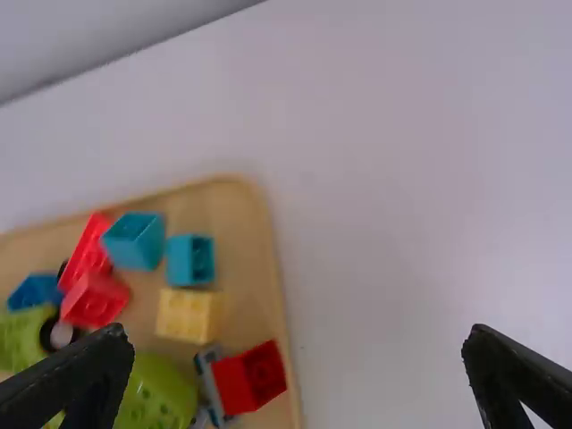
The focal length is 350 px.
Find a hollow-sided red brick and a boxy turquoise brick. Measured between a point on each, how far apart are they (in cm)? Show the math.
Hollow-sided red brick: pixel (253, 376), depth ≈ 20.2 cm
Boxy turquoise brick: pixel (190, 261), depth ≈ 22.1 cm
Offset in the image plane ≈ 7.7 cm
Depth offset = 22.1 - 20.2 = 1.9 cm
Total distance = √(offset in the image plane² + depth offset²) = √(7.7² + 1.9²) = 7.9 cm
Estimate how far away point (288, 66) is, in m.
0.25
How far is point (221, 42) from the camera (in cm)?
27.1
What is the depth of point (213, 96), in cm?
26.7
